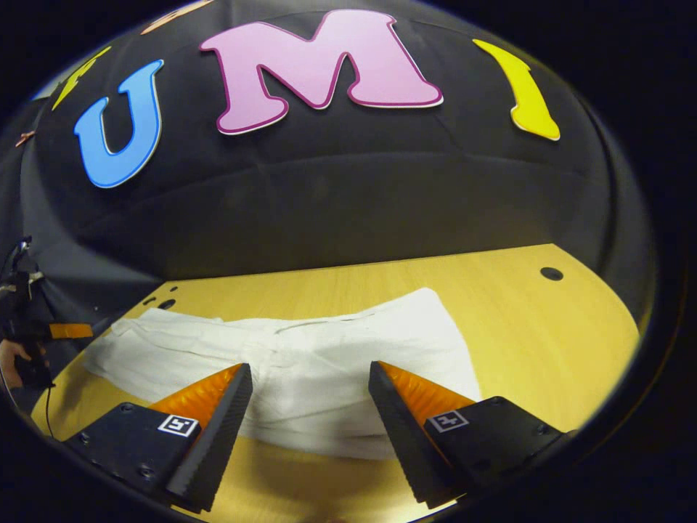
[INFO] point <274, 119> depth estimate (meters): 0.30
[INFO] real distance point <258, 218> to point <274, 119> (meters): 0.22
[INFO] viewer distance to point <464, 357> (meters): 0.23
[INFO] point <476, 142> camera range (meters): 0.32
